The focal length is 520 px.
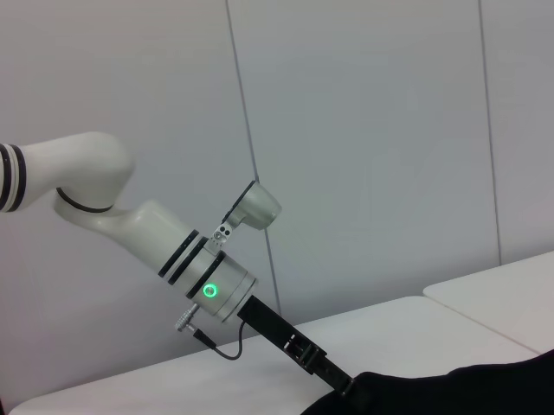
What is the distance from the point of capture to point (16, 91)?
26.85 inches

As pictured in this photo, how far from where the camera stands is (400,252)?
862mm

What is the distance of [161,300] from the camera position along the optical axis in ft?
2.54

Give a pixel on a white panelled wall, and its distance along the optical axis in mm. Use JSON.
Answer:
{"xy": [371, 130], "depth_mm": 813}

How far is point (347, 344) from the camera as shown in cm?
68.8

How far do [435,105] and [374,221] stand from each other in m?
0.21

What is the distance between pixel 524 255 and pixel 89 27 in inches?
30.60

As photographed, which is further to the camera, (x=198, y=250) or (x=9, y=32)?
(x=9, y=32)

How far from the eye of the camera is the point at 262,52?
29.65 inches

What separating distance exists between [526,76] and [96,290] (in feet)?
2.44

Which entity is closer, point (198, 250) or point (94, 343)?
point (198, 250)

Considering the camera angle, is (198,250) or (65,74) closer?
(198,250)

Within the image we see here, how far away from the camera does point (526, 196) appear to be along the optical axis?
35.40 inches

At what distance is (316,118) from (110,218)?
0.39m

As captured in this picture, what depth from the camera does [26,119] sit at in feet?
2.27

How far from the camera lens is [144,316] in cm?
76.9

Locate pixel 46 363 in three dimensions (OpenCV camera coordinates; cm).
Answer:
(-33.0, 21.5, 74.0)

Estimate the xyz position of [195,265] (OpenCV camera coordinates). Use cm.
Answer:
(-8.1, 5.2, 49.0)
